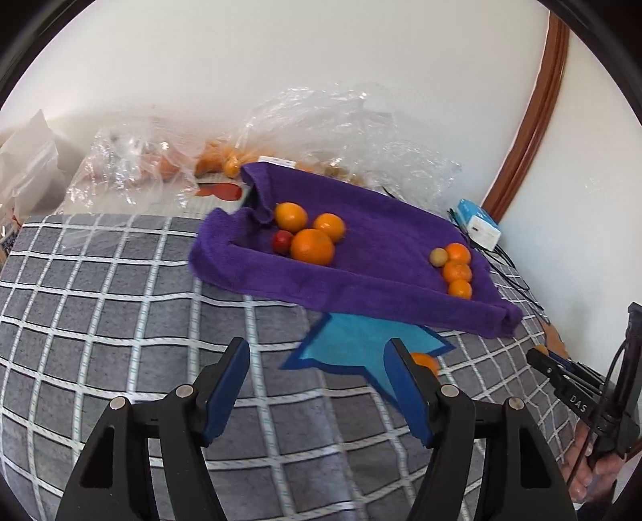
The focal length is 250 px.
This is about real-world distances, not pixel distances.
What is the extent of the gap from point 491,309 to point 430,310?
0.303ft

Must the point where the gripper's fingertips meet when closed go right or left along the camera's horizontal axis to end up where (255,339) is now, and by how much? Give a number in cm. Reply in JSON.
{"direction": "left", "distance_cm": 4.3}

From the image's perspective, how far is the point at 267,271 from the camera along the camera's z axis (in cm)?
18.1

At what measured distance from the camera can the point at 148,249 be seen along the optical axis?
18.5cm

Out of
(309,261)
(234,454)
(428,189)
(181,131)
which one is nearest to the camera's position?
(234,454)

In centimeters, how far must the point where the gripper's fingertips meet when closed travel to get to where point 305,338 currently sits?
5.1

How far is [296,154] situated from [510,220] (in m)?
0.64

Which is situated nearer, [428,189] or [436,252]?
[436,252]

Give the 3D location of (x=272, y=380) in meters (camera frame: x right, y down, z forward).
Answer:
(-0.029, 0.066, 0.148)

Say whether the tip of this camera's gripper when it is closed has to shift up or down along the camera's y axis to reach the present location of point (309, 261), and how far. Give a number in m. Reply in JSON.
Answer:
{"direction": "up", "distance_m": 0.049}

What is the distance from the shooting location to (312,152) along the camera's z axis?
0.38m

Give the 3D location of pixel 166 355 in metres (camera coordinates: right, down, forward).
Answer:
(-0.097, 0.050, 0.132)

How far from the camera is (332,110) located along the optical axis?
0.34m

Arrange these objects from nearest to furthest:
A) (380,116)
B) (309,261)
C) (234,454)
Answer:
(234,454)
(309,261)
(380,116)

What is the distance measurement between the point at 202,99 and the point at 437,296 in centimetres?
46.4

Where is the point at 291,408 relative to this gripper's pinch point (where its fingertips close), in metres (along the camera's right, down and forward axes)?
(-0.016, 0.046, 0.007)

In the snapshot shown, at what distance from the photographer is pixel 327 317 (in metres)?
0.20

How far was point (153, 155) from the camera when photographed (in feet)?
0.73

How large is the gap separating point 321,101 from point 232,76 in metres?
0.17

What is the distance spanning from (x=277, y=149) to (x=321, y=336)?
1.000 ft

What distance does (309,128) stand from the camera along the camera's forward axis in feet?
1.18

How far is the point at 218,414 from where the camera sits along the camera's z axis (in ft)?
0.22

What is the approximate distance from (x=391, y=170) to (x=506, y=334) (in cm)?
34.0

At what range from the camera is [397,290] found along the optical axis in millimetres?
202

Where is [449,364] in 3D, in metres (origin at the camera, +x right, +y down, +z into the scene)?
(0.127, 0.083, 0.203)

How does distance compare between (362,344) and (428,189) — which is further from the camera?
(428,189)
